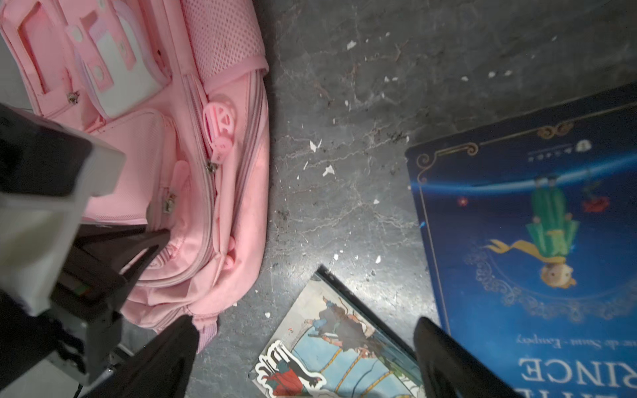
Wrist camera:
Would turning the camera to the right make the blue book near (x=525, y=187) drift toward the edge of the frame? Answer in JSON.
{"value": "no"}
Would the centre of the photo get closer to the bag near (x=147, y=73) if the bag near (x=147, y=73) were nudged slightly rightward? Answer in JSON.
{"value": "yes"}
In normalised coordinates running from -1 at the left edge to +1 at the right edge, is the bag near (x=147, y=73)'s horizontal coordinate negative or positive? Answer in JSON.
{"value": "negative"}
